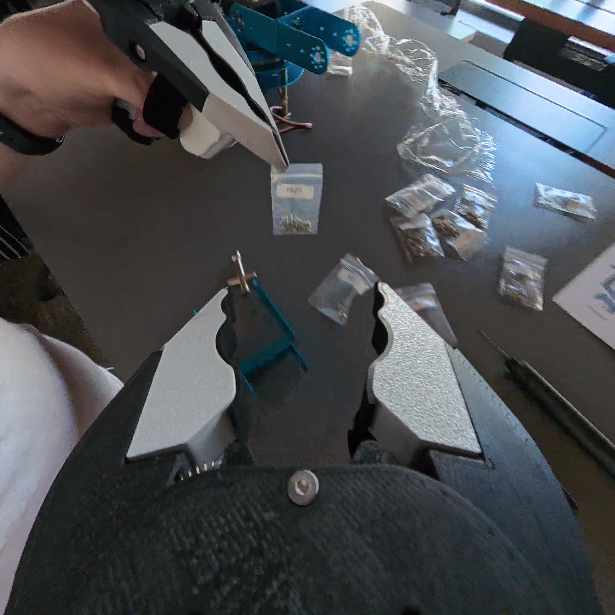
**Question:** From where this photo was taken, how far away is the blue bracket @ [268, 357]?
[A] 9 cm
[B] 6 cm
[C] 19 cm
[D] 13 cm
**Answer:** [C]

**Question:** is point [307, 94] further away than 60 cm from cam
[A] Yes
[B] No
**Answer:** [B]

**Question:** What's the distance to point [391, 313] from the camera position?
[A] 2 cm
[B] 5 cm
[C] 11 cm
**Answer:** [C]

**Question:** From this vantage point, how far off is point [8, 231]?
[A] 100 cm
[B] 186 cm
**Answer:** [A]

